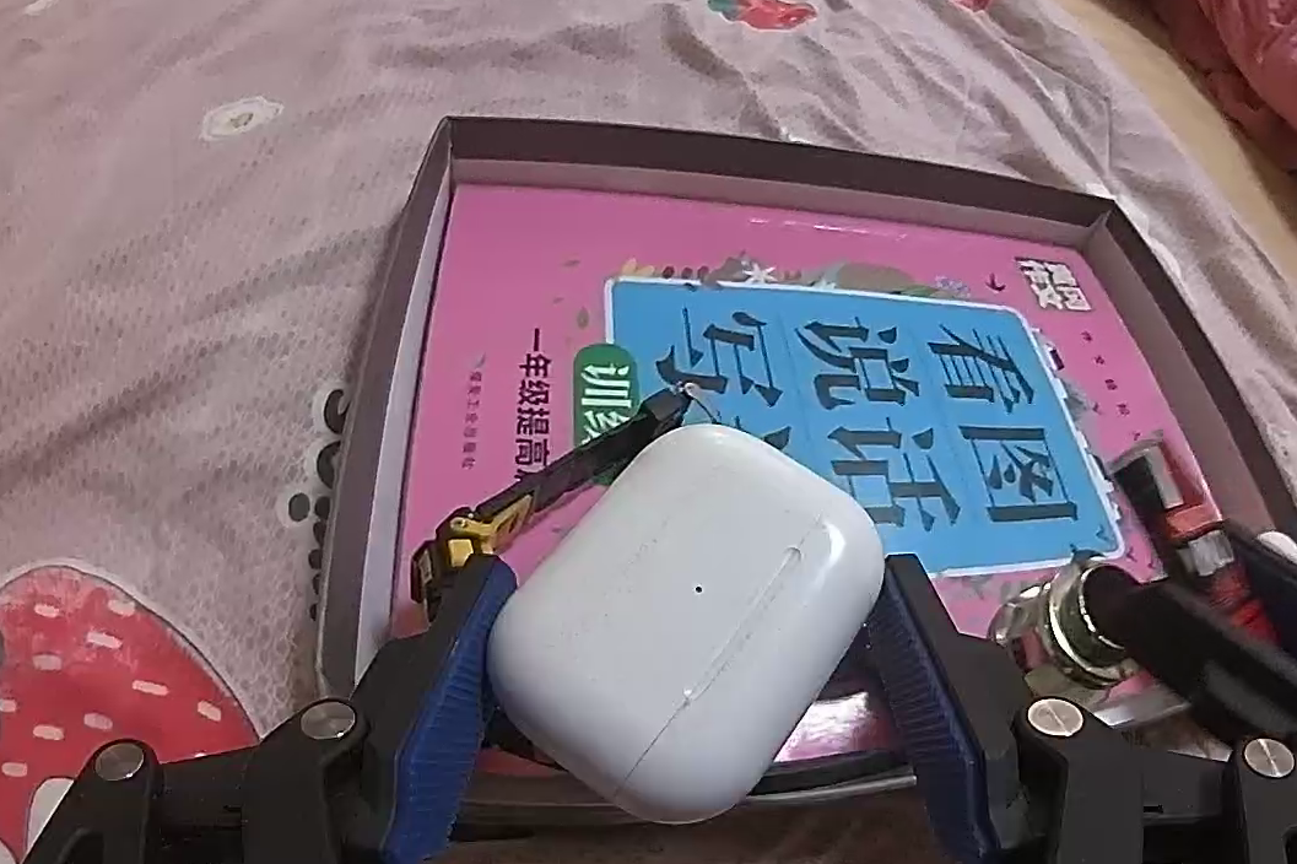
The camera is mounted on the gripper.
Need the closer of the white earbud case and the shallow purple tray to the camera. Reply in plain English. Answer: Comparing the white earbud case and the shallow purple tray, the smaller distance from the camera belongs to the white earbud case.
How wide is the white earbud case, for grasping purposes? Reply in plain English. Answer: Width-wise, the white earbud case comes in at 4.2 cm.
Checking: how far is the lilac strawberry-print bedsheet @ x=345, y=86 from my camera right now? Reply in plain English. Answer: The z-distance from the camera to the lilac strawberry-print bedsheet is 29.9 cm.
